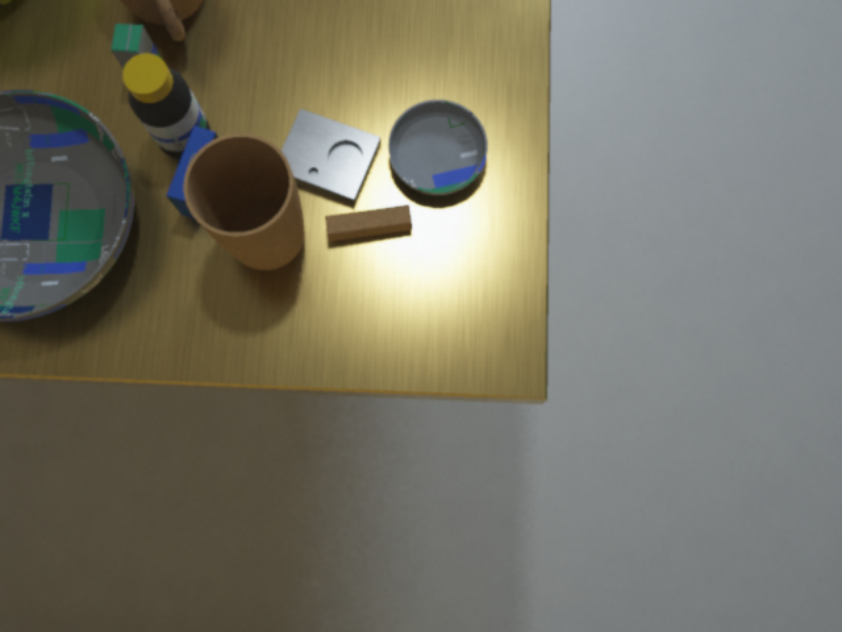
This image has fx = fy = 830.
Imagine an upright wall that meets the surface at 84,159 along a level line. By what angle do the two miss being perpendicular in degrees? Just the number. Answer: 29
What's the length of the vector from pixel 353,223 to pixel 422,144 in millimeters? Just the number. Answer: 87
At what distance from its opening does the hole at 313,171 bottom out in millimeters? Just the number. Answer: 5
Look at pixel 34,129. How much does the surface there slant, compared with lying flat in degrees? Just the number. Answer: 39
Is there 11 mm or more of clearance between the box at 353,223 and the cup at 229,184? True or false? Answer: true
